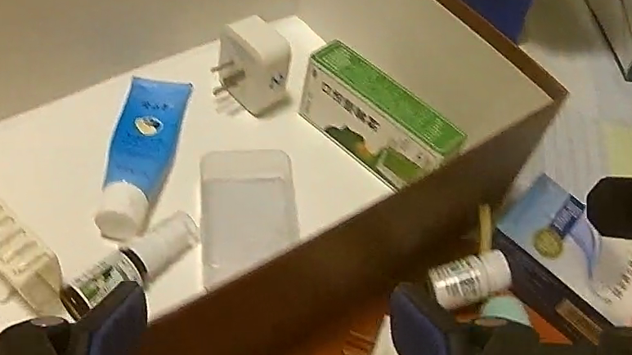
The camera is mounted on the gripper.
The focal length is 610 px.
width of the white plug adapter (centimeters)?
5.4 cm
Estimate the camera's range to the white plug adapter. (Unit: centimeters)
40.6 cm
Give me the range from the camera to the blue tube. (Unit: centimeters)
39.1 cm
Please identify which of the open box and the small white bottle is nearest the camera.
the open box
